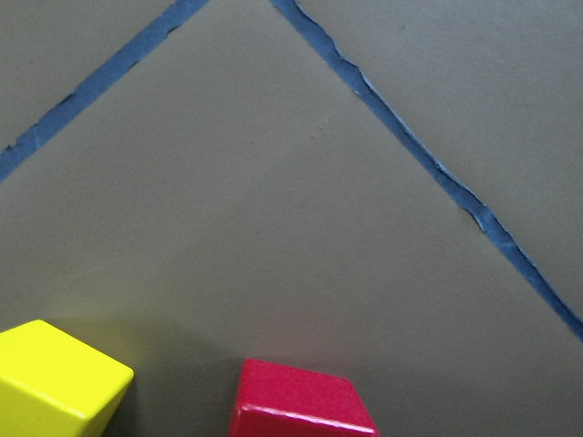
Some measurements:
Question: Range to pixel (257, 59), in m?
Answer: 0.194 m

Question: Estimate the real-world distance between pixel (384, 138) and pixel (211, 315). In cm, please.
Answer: 11.3 cm

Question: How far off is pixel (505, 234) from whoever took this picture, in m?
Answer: 0.198 m

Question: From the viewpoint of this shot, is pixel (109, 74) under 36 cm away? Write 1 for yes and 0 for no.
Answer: 1

